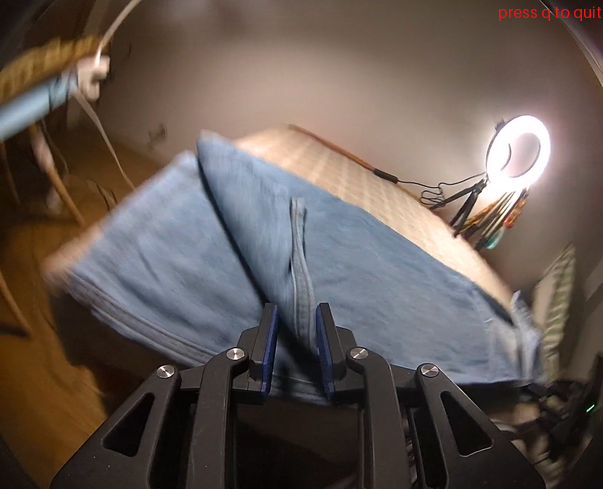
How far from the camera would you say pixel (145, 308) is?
It's about 9 cm away.
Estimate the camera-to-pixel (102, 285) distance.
Pixel (102, 285) sits about 9 cm away.
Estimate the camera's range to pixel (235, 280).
About 13 cm.
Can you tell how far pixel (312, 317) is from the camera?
The depth is 12 cm.
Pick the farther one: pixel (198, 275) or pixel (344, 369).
Pixel (198, 275) is further.
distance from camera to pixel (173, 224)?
That's 14 cm.
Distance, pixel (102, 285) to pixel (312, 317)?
Best guess: 11 cm.
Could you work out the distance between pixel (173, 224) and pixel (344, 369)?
I get 14 cm.
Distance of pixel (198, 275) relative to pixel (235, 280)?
My estimate is 2 cm.
